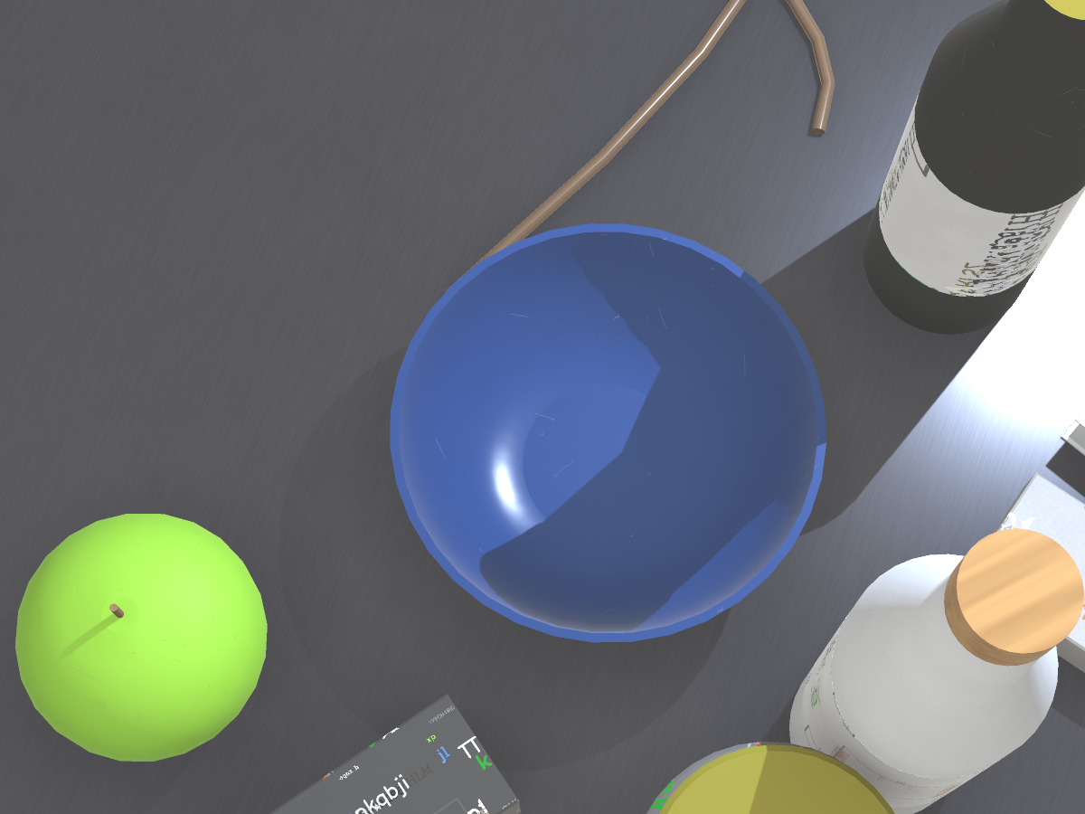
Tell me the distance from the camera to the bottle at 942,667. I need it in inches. 21.2 inches from the camera.
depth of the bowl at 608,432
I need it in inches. It's roughly 29.4 inches from the lens.
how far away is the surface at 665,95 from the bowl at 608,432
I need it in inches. Just about 5.2 inches.
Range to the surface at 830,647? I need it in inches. Approximately 24.7 inches.
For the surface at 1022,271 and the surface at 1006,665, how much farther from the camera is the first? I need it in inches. 7.9 inches.
